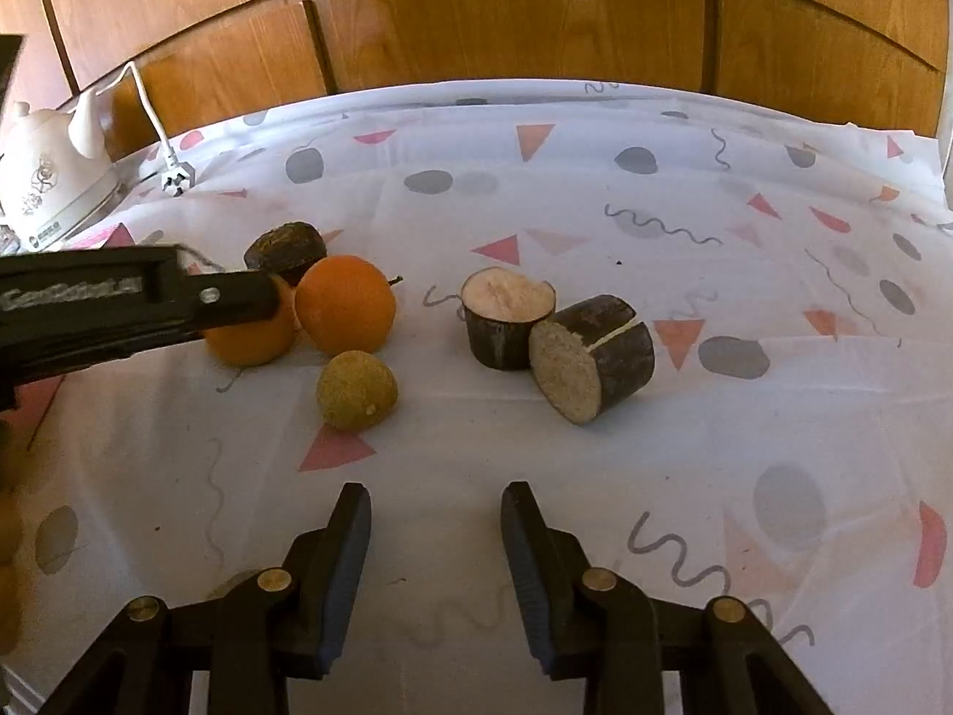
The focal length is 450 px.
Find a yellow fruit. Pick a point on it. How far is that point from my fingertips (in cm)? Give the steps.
Where the fingertips would meet: at (438, 497), depth ≈ 12.9 cm
Yellow fruit: at (357, 390), depth ≈ 13.8 cm
Ahead = object depth - fingertip depth = 13.8 - 12.9 = 0.9 cm
Right of the fingertips ≈ -2.5 cm
Down from the fingertips ≈ -3.1 cm
Distance = sqrt(ahead^2 + right^2 + down^2) = sqrt(0.9^2 + (-2.5)^2 + (-3.1)^2) = 4.1 cm
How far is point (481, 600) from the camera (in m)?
0.107
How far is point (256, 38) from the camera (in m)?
0.347
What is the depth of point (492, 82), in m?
0.356
